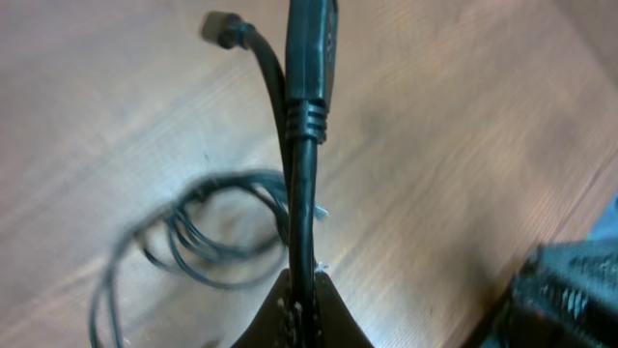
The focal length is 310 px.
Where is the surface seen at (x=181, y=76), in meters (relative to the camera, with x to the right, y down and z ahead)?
(-0.152, -0.115, 0.369)

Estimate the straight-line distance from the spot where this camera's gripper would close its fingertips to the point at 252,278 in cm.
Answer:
27.6

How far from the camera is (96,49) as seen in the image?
34.6 cm

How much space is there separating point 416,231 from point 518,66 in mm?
372

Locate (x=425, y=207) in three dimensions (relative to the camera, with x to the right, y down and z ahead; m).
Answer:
(0.161, 0.046, 0.438)

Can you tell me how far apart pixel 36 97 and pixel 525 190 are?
2.181 feet

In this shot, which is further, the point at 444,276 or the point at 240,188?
the point at 444,276

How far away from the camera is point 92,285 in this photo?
0.305 metres

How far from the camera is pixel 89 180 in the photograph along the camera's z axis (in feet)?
1.053

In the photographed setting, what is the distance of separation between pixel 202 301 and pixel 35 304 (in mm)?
148

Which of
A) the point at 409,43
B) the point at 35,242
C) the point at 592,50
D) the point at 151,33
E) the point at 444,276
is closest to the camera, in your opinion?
the point at 35,242

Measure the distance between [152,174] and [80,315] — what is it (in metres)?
0.150

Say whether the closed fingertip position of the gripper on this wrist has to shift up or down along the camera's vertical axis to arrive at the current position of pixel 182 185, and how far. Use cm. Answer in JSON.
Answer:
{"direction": "up", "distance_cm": 2.2}

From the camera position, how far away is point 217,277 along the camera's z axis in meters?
0.341

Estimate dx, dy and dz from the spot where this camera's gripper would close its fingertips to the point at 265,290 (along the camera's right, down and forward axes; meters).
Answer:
(-0.050, 0.097, 0.258)

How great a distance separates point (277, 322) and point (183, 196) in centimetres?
31.3

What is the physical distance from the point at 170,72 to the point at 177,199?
15.1cm

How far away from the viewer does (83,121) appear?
329 mm

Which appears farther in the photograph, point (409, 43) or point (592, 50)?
point (592, 50)

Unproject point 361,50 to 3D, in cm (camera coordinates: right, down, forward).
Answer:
(7.5, -18.0, 45.5)

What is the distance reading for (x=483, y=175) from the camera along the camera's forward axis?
48.0 cm

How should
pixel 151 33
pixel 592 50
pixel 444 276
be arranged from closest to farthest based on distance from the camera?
pixel 151 33, pixel 444 276, pixel 592 50

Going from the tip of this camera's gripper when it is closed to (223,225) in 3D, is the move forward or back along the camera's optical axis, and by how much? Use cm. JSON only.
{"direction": "forward", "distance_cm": 25.7}

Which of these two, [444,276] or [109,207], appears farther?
[444,276]

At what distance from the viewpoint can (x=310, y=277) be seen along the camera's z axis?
82 millimetres

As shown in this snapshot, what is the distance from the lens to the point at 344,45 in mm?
447

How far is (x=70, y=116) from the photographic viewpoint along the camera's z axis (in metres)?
0.326
